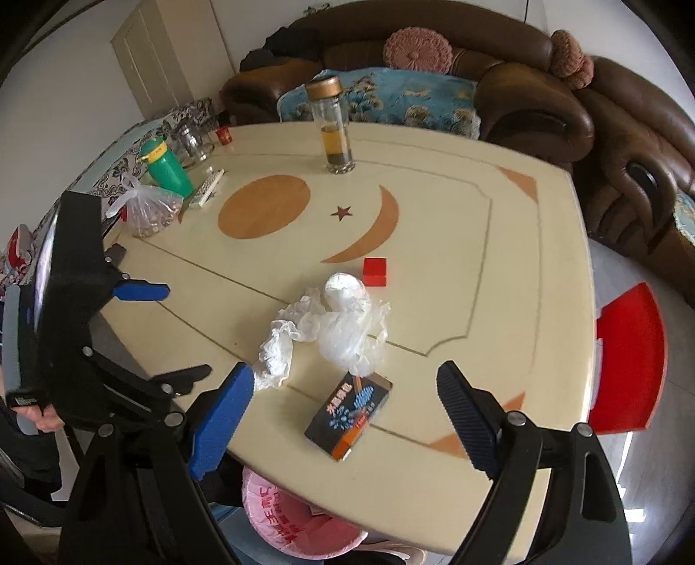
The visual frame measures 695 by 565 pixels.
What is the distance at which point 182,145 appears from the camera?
624 millimetres

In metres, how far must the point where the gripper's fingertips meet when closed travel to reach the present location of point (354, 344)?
0.128

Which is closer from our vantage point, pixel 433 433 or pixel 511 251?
pixel 433 433

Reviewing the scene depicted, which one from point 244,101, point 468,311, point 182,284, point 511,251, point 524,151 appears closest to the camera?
point 468,311

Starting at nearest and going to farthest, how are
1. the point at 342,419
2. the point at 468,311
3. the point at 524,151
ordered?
the point at 342,419 < the point at 468,311 < the point at 524,151

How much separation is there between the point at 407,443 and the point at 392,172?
0.470 m

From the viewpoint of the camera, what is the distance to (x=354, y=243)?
406mm

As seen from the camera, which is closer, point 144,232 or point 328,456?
point 328,456

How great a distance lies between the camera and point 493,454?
60 mm

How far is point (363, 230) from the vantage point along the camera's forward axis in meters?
0.417

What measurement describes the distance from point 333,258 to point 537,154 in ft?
3.047

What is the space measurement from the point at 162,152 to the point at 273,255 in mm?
430

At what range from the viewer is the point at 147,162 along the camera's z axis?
45.2cm

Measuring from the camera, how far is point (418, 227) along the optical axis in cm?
40.3

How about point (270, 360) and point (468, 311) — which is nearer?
point (270, 360)

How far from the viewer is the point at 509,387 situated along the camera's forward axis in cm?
26.1

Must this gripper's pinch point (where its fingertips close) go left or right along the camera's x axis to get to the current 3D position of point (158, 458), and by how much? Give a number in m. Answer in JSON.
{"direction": "left", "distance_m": 0.053}

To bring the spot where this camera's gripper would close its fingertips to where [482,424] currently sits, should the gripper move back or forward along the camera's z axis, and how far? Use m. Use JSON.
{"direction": "back", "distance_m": 0.059}

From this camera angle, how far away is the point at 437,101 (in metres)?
0.790

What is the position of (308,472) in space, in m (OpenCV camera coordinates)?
(-0.041, 0.202, 0.251)

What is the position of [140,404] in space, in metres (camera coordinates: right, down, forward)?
(-0.123, 0.067, 0.116)

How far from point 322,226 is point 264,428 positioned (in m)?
0.321

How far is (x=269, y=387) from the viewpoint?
0.310 metres

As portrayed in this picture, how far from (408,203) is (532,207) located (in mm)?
248

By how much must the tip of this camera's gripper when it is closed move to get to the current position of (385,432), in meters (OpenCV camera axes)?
(0.044, 0.116, 0.135)

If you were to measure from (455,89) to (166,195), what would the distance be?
3.756 ft

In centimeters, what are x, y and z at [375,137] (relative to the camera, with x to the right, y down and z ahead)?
(7.6, -38.4, 57.6)
